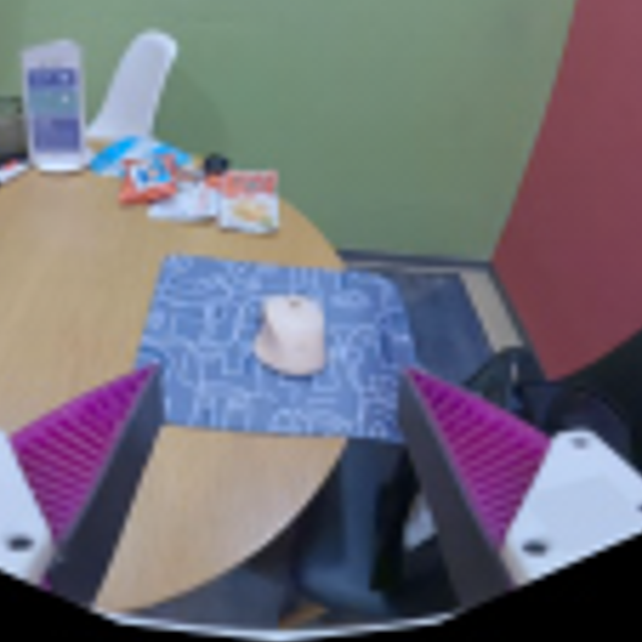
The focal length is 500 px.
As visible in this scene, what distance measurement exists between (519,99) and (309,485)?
154.1 centimetres

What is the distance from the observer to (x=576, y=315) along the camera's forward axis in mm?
1411

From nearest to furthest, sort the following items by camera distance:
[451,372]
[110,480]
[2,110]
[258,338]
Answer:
[110,480]
[258,338]
[2,110]
[451,372]

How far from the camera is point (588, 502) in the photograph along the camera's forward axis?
8.6 cm

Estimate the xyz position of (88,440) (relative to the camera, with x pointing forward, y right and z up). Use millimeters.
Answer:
(114, -57, -33)

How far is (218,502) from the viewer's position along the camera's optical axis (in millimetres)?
392

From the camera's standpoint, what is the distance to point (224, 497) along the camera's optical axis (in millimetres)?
398

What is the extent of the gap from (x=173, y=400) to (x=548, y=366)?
1417 millimetres

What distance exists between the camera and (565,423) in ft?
2.030

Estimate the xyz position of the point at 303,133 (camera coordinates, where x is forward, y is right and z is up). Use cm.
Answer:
(151.8, -5.1, 59.8)

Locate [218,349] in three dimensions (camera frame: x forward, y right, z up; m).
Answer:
(0.510, -0.104, -0.032)

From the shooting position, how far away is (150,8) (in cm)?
117.1

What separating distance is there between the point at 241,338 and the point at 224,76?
113.4 centimetres

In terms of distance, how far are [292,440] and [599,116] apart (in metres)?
1.361

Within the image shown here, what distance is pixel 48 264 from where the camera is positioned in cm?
54.5

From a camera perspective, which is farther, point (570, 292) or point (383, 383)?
point (570, 292)

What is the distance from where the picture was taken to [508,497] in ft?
0.323

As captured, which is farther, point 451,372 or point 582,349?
point 451,372

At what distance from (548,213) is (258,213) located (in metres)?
1.238

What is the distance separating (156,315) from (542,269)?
1.435 meters

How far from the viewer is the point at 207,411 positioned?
0.452 meters

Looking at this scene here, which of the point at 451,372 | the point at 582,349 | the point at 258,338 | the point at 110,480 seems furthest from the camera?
the point at 451,372

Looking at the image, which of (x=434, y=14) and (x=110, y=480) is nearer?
(x=110, y=480)
